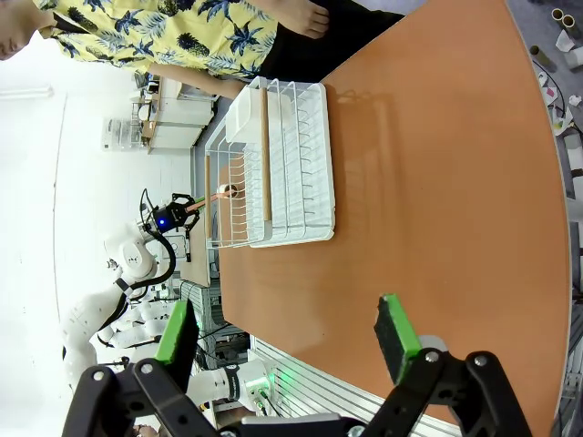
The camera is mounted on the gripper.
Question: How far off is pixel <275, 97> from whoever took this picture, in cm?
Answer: 62.8

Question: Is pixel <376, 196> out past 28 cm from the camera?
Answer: yes

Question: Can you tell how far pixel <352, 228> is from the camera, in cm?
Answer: 56.4

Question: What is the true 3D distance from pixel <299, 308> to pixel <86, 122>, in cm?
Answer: 396.8

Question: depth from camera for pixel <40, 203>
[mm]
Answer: 3027

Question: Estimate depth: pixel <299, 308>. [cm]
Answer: 72.4

